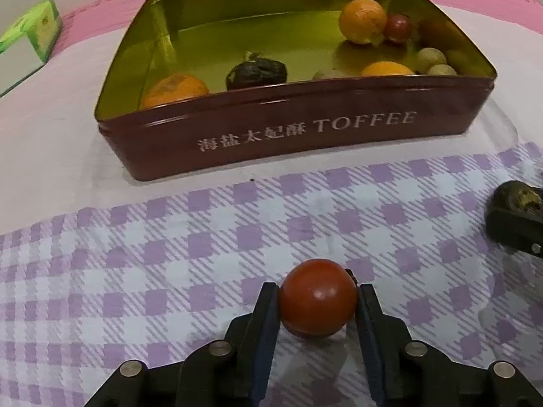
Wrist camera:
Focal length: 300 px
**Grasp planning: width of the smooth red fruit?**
1.2 in

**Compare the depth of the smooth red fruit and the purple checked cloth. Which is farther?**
the purple checked cloth

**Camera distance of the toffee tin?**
6.0 in

